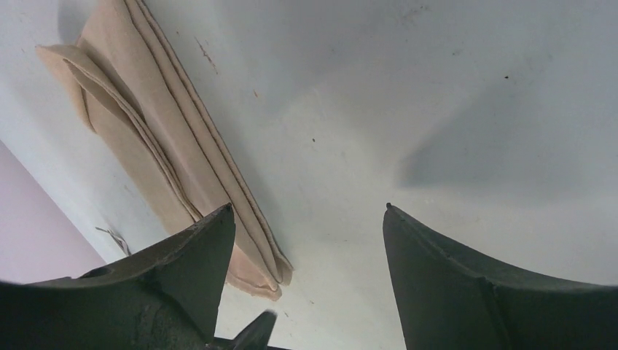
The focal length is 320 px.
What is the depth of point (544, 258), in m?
0.134
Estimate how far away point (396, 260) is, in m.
0.126
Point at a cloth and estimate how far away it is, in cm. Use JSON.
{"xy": [119, 71], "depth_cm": 23.3}
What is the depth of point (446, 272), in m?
0.081
